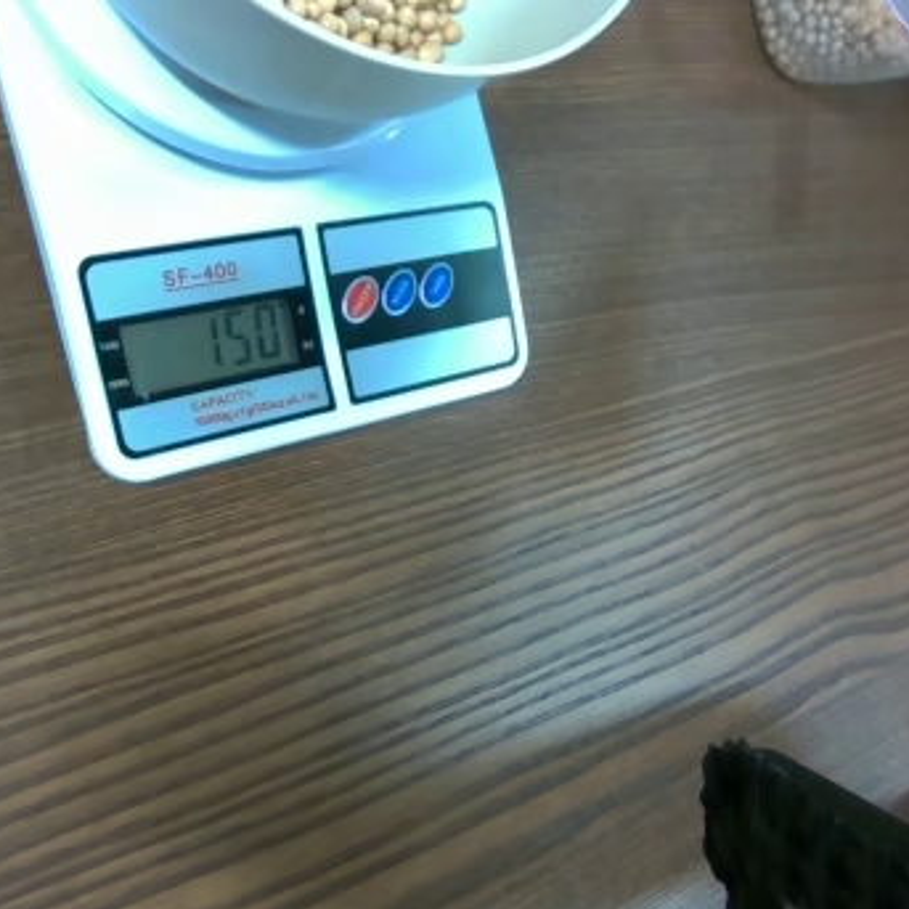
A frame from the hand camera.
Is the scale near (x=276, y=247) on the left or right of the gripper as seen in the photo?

left

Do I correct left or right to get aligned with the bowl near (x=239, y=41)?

left

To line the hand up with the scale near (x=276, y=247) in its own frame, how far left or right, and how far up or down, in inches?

0.6 inches left; 0.9 inches up

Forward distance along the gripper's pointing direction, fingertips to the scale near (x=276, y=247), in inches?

about 7.3 inches

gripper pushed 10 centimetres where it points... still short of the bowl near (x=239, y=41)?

yes

